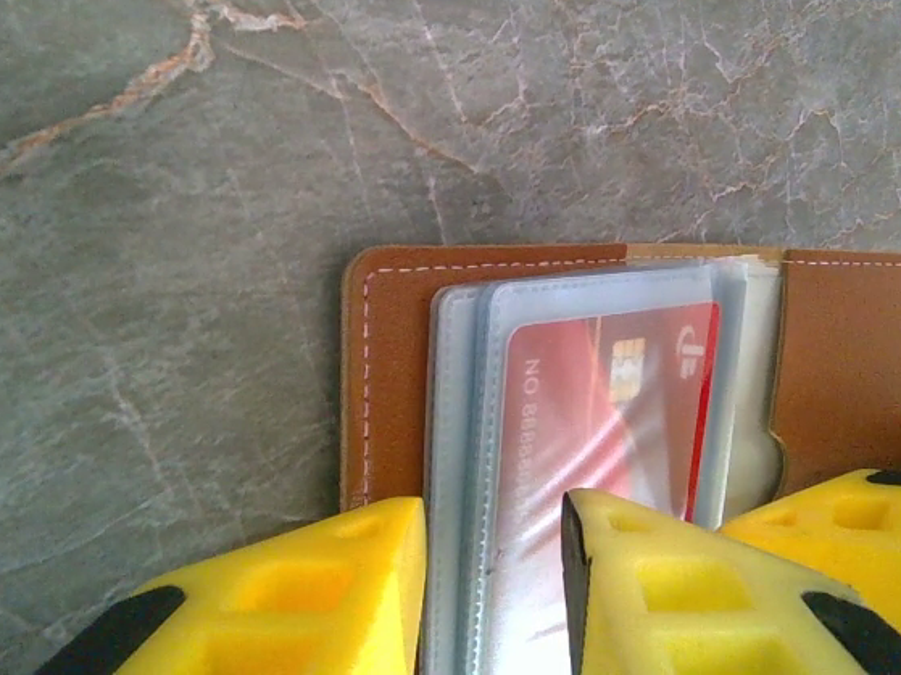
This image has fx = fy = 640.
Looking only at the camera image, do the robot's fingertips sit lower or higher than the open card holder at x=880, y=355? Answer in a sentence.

The robot's fingertips are lower in the camera image.

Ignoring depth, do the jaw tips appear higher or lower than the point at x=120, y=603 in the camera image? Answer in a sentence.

The jaw tips are higher in the camera image.

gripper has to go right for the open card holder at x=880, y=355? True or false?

true

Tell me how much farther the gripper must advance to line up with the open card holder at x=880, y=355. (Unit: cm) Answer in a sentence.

Moving straight along its axis, the tool tip reaches the level of the open card holder at x=880, y=355 after 5.4cm.

